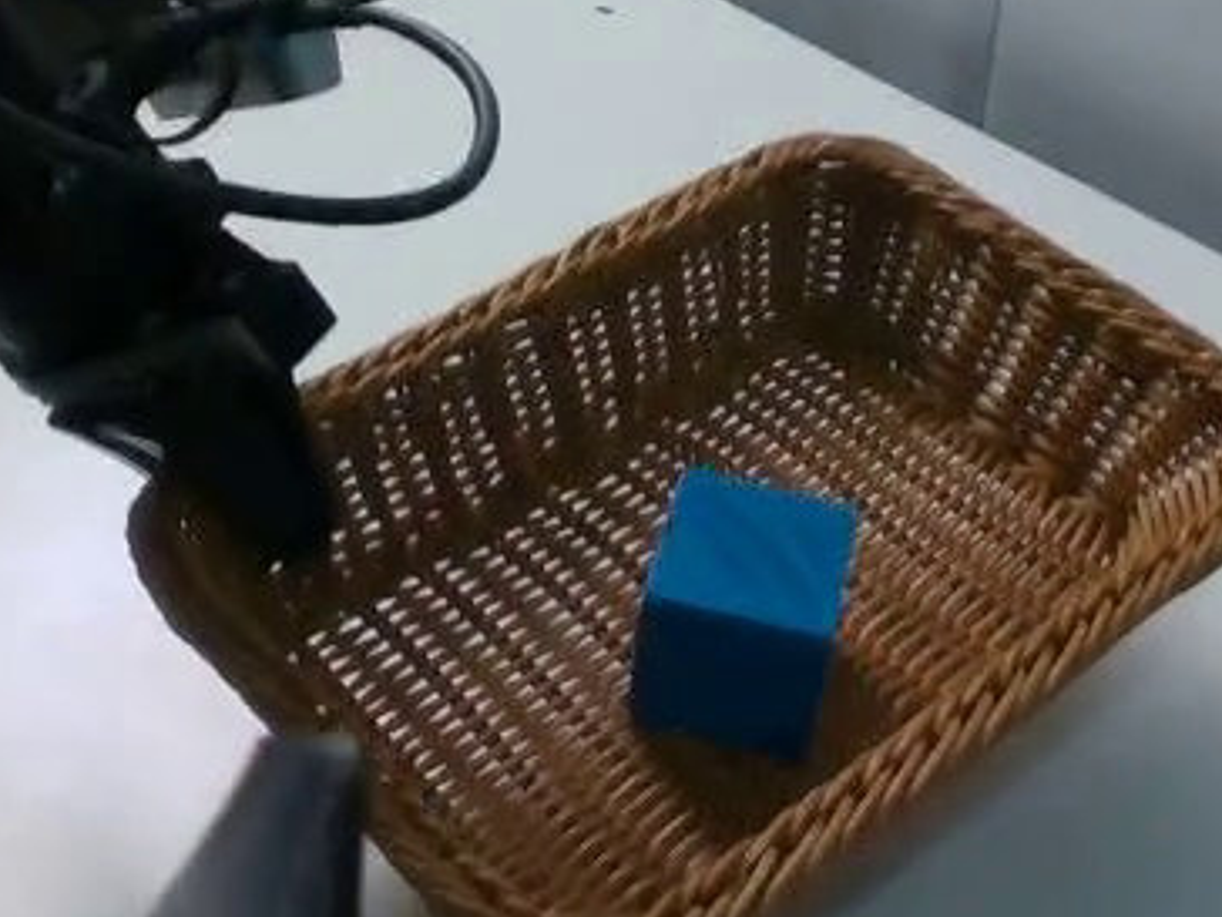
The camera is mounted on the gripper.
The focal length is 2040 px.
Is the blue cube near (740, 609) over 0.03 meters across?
Yes.
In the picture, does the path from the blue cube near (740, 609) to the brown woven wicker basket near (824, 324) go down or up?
Up.
